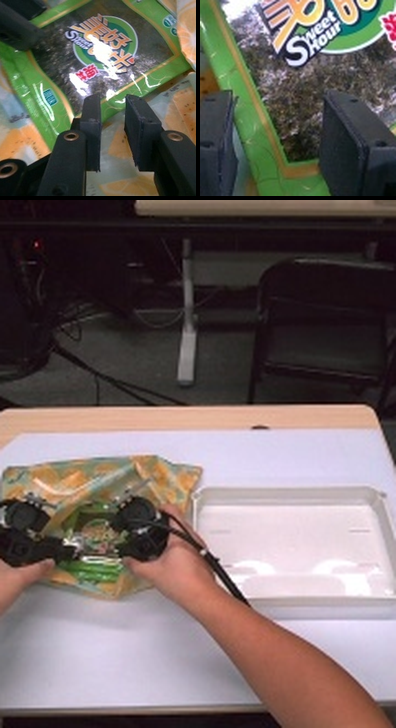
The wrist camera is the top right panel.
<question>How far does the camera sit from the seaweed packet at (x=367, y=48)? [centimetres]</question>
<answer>It's roughly 12.3 centimetres from the lens.</answer>
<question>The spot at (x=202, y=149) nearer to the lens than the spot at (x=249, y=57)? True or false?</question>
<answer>true</answer>
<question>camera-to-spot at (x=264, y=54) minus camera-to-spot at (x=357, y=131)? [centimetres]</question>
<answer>3.6 centimetres.</answer>
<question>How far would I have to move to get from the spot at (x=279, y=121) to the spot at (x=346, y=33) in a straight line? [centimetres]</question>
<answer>Somewhere around 3.8 centimetres.</answer>
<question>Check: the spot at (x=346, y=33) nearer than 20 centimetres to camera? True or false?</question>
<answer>true</answer>
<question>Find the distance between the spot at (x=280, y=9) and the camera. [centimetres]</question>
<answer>The depth is 12.0 centimetres.</answer>
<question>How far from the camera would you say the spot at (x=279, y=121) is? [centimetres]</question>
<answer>Its depth is about 11.0 centimetres.</answer>
